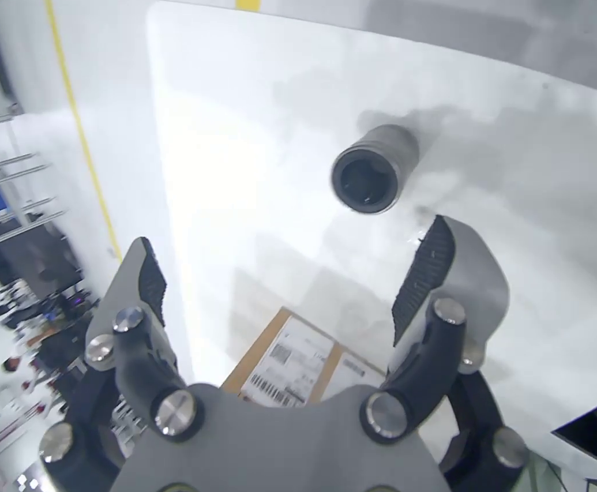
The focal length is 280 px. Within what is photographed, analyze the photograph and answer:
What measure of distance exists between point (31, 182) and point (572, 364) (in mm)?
4815

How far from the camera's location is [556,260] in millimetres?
211

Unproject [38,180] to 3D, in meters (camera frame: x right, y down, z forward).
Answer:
(-3.145, -0.775, 3.044)

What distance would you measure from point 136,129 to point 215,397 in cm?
183.0

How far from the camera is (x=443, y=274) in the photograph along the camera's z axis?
0.270ft

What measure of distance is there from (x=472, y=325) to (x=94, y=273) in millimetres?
4547

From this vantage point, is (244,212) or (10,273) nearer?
(244,212)

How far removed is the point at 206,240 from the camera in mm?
445

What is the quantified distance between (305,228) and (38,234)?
14.159 ft

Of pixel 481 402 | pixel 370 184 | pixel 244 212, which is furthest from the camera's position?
pixel 244 212

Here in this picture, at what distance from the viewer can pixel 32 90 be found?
6.489ft

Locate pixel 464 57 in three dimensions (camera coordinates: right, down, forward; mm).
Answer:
(111, -127, 171)

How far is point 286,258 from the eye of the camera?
37.2 centimetres

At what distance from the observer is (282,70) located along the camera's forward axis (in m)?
0.234

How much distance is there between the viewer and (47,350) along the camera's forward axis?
336.4cm

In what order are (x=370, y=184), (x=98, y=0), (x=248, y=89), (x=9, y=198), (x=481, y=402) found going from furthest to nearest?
(x=9, y=198) → (x=98, y=0) → (x=248, y=89) → (x=370, y=184) → (x=481, y=402)

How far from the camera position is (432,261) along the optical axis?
0.091m

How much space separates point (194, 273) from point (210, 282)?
40mm

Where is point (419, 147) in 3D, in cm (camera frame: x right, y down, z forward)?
(9.6, -7.9, 21.6)

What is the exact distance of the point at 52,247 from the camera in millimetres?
3318

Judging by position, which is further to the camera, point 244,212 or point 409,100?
point 244,212

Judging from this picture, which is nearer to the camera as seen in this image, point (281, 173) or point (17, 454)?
point (281, 173)

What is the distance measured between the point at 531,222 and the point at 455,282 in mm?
185
